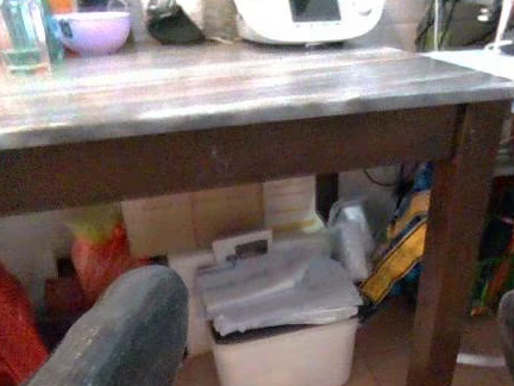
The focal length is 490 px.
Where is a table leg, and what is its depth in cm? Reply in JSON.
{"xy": [462, 179], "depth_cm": 65.9}
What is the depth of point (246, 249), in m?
1.052
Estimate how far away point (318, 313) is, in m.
0.947
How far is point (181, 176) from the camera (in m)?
0.537
